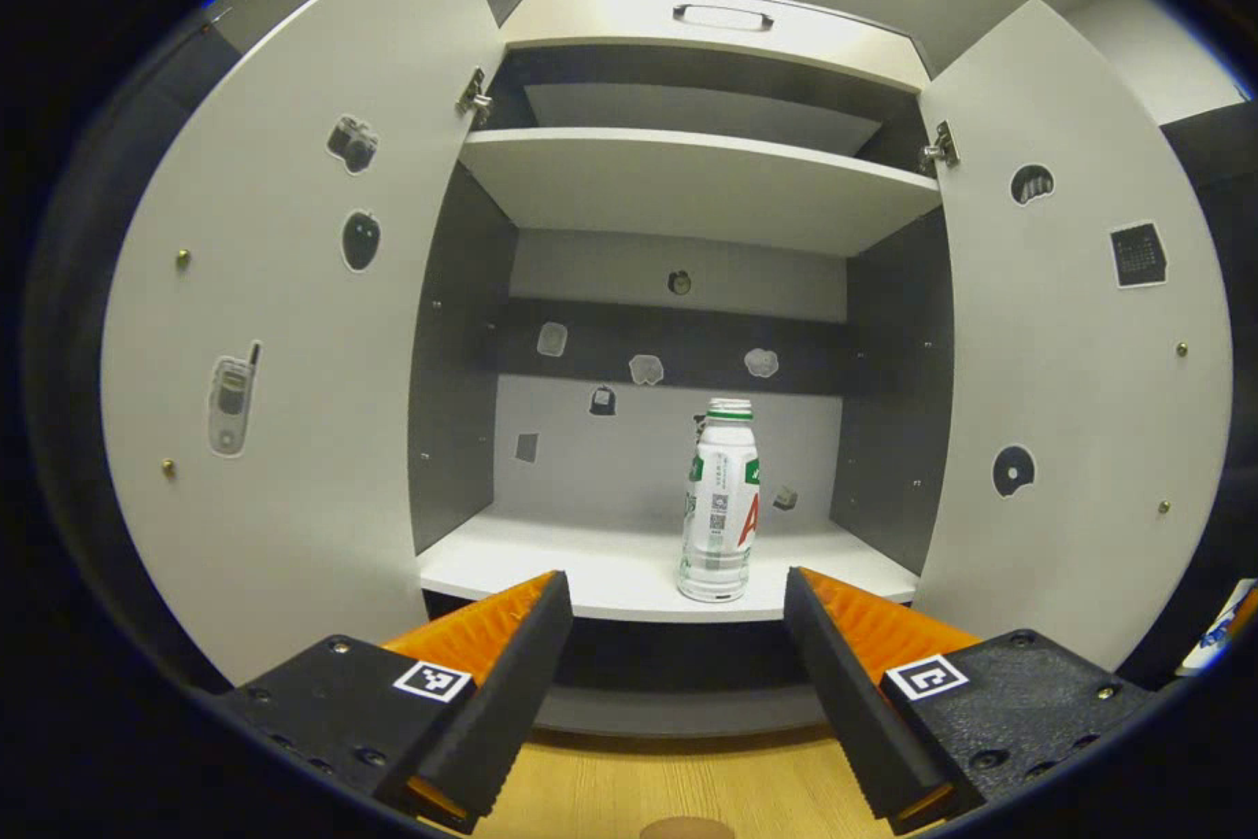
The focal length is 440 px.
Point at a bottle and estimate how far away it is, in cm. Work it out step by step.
Location: (722, 466)
Opposite edges: (688, 496), (759, 504)
Apparent span = √((759 - 688)² + (504 - 496)²) = 71 px
True span ≈ 5.9 cm
Depth = focal length × true span / apparent span = 440 × 5.9 / 71 = 36.6 cm
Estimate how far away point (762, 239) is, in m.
0.58
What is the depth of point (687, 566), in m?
0.34
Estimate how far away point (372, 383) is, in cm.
24.7
